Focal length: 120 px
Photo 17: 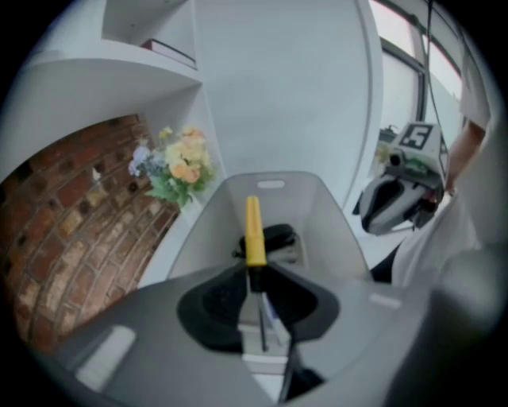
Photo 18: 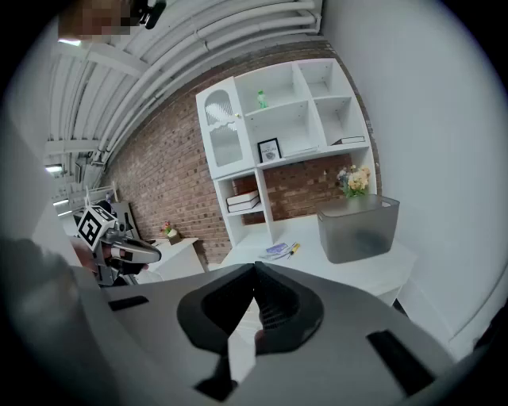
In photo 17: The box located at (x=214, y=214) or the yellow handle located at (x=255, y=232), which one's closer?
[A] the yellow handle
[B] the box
A
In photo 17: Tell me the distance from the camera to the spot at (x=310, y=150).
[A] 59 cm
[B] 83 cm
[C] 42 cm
A
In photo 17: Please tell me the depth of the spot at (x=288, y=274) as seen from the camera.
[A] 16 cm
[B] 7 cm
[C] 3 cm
B
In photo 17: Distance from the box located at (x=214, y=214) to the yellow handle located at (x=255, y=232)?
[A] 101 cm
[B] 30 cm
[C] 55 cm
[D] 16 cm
D
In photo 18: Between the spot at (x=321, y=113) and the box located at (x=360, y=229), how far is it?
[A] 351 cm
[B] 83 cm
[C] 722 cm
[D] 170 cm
B
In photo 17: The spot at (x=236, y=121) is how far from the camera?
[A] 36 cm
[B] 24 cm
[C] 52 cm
C
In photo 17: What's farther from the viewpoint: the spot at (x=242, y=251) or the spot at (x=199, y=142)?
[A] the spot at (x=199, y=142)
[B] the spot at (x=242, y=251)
B
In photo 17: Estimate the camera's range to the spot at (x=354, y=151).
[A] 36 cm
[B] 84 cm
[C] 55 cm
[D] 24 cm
C
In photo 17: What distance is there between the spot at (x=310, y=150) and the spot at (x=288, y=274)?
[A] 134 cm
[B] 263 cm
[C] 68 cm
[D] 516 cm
C
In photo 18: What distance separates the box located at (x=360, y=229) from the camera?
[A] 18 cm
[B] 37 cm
B
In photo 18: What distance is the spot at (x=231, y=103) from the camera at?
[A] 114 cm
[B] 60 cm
B
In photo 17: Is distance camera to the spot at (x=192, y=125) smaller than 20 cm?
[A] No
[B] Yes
A
